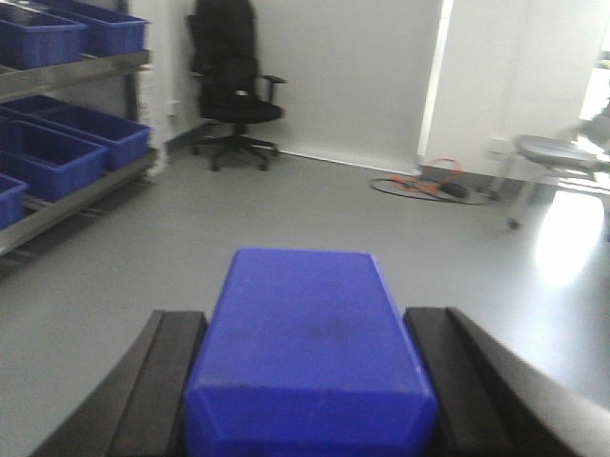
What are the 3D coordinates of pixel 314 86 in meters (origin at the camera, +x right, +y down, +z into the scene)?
(0.080, -0.895, 3.327)

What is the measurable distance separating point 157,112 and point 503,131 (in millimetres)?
2212

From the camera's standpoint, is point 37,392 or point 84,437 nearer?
point 84,437

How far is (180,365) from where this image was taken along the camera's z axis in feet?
0.285

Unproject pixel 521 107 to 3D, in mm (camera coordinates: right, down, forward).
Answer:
(1368, -662, 2962)

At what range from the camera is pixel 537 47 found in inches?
111.45

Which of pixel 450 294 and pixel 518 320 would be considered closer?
pixel 518 320

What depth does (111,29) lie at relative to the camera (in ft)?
7.268

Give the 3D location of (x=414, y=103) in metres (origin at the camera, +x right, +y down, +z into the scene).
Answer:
(0.746, -0.735, 3.163)

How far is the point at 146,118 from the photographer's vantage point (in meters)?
2.874

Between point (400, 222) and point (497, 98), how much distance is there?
1105 millimetres

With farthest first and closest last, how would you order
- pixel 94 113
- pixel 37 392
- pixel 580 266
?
pixel 94 113
pixel 580 266
pixel 37 392

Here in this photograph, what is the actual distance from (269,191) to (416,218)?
0.888 metres

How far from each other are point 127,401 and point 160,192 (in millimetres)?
2795

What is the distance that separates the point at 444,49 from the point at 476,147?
65.8 centimetres

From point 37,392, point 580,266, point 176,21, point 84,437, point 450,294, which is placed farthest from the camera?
point 176,21

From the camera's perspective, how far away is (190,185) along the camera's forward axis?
9.491 ft

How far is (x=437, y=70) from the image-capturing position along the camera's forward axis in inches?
119.85

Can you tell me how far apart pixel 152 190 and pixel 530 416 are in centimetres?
286.0

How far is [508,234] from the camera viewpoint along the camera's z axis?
2525 millimetres

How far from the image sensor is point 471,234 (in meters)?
2.501

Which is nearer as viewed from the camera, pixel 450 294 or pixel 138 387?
pixel 138 387

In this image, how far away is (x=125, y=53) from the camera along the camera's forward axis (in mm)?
2352
